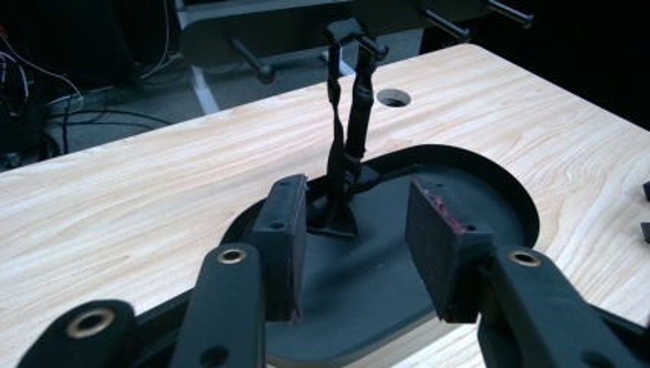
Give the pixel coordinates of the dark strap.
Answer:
(338,144)

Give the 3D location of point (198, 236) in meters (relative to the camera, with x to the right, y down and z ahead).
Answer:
(-0.119, 0.049, 0.310)

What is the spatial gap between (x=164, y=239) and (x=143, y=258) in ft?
0.08

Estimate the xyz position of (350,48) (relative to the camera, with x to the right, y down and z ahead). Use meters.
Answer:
(0.151, -0.826, 2.016)

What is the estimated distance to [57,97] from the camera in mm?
1550

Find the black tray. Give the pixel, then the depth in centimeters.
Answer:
[474, 174], 36.6 centimeters

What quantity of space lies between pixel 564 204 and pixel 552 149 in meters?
0.10

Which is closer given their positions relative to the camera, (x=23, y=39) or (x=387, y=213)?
(x=387, y=213)

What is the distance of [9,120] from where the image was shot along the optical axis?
1.16 meters

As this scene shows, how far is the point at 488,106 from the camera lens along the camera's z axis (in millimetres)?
472

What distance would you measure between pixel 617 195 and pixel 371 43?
35.7 centimetres

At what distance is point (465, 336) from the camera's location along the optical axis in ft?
0.84

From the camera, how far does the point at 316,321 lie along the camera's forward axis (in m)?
0.26

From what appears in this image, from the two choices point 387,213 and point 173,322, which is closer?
point 173,322

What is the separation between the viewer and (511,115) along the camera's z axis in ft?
1.50

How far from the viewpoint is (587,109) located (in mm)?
473

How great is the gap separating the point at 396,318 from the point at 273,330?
0.314 ft

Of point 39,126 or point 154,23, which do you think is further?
point 154,23

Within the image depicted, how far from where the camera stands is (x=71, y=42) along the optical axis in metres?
1.38
